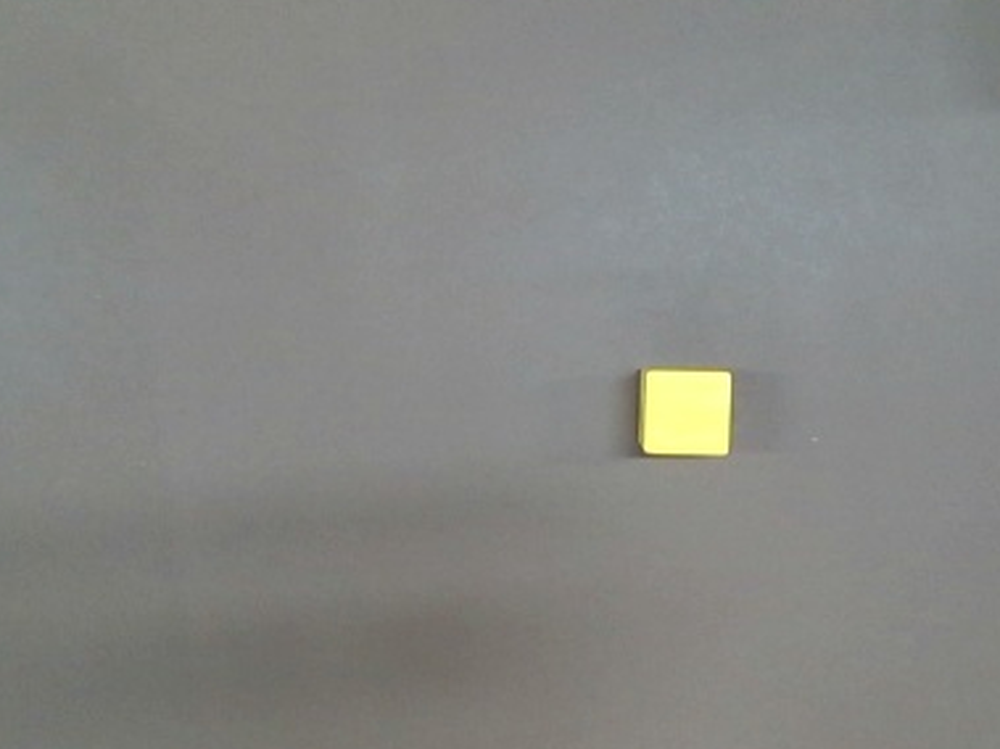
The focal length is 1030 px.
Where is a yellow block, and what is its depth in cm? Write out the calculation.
Pixel: (687, 415)
Edge pixels: (639, 412), (732, 412)
Span in the image = 732 - 639 = 93 px
Actual span: about 5.6 cm
Distance = focal length * actual span / span in the image = 1030 * 5.6 / 93 = 62.0 cm
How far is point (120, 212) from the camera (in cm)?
64.3
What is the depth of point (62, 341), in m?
0.651
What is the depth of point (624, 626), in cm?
66.4
